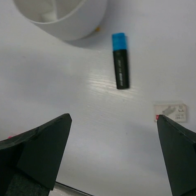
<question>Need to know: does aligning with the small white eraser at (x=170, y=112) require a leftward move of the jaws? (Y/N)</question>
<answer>N.</answer>
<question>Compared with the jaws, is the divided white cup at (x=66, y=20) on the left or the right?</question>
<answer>Left.</answer>
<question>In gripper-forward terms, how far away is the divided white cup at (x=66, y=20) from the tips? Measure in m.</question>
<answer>Around 0.165 m.</answer>
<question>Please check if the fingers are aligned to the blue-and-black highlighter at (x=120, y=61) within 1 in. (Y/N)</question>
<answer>N.</answer>
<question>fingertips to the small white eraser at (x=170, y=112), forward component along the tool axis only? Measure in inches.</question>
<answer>Around 3.3 in.</answer>
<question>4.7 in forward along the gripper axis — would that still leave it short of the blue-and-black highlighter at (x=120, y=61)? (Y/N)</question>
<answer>Y.</answer>
